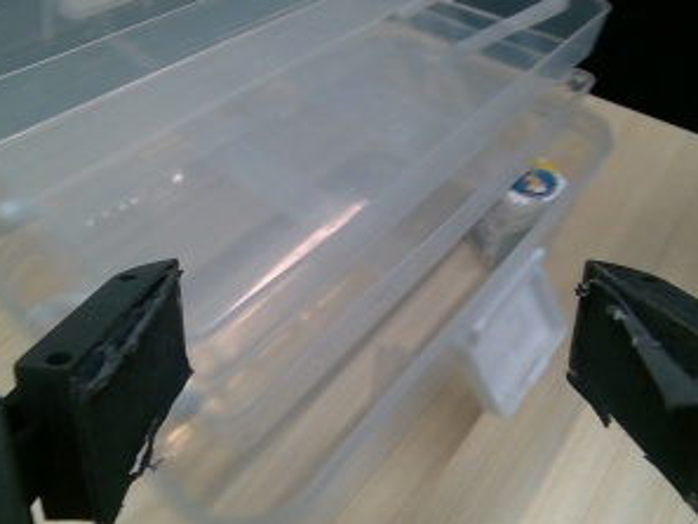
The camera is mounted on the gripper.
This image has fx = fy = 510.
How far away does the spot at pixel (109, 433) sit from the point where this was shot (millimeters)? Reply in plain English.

From the lens, the spot at pixel (109, 433) is about 70mm away.

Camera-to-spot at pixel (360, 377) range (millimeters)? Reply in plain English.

The estimated depth of the spot at pixel (360, 377) from the camera is 313mm.

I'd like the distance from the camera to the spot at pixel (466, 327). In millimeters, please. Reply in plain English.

As far as I can tell, the spot at pixel (466, 327) is 224mm from the camera.

